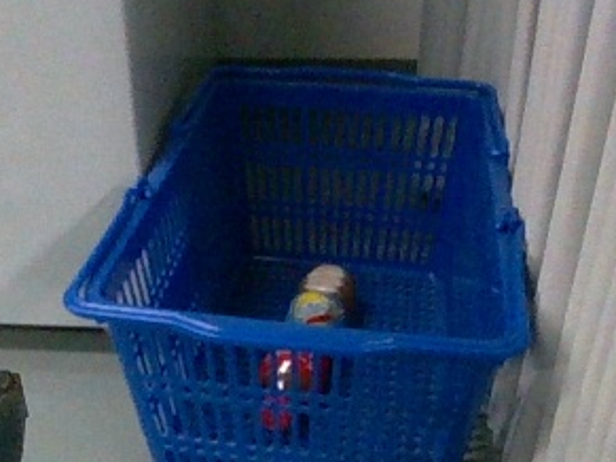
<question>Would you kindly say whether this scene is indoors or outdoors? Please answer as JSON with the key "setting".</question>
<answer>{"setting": "indoors"}</answer>
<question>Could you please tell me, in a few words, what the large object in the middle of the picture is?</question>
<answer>A blue plastic basket</answer>
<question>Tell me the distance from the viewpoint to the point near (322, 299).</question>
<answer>The camera sees the point near (322, 299) at a depth of 0.885 m.</answer>
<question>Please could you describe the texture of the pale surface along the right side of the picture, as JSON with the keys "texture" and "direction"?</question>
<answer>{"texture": "pleated folds", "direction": "roughly vertical"}</answer>
